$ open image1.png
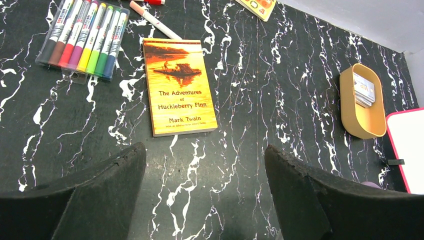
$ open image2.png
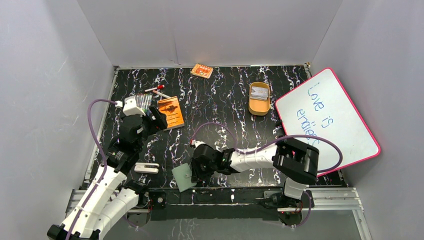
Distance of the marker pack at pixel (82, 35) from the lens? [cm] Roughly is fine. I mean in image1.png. 35
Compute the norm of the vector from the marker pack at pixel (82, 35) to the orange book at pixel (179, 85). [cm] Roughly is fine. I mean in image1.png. 17
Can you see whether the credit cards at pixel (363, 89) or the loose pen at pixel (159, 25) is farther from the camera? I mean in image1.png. credit cards
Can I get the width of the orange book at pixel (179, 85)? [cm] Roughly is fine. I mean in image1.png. 11
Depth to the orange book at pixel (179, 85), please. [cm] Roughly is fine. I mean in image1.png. 37
